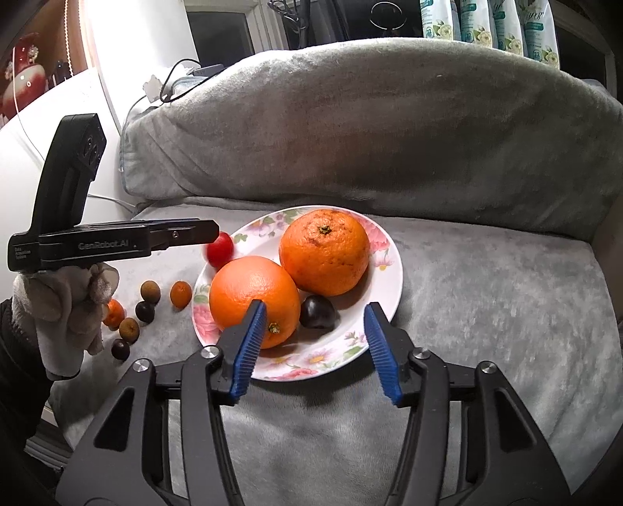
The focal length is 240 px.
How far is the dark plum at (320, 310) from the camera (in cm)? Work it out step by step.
True size ~ 2.4 cm
Opposite edges: (318, 329), (323, 296)
Apparent size = sqrt((323 - 318)**2 + (329 - 296)**2) = 33 px
Depth = focal length * true size / apparent size = 240 * 2.4 / 33 = 17.5 cm
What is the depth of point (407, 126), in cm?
18.7
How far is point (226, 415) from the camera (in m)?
0.13
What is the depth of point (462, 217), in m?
0.23
